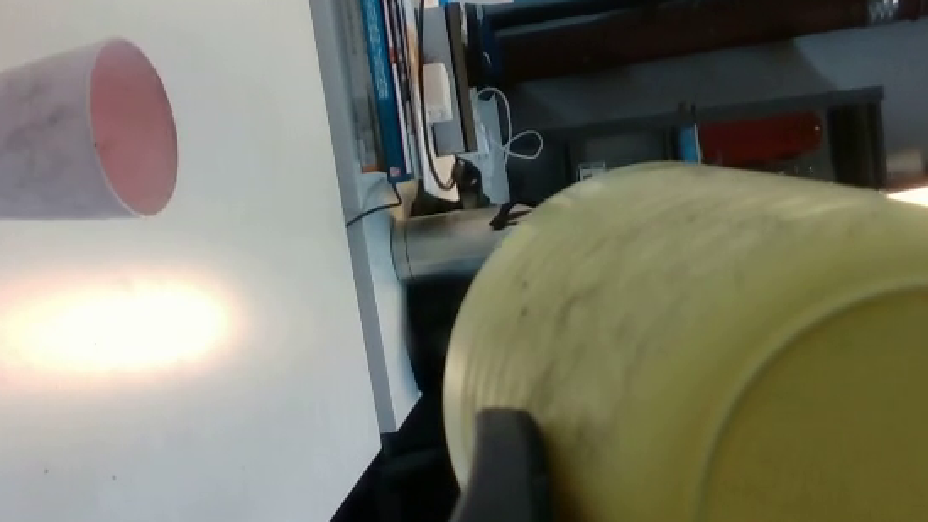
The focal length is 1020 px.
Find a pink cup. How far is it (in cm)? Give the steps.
Pixel: (80, 137)
Edges: (50, 57), (57, 219)
Size in the image = √((57 − 50)² + (219 − 57)²) = 162 px
True size ≈ 7.1 cm
Depth = focal length × true size / size in the image = 1020 × 7.1 / 162 = 44.7 cm
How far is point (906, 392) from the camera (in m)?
0.088
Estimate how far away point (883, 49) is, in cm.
392.0
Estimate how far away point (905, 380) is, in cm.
8.8
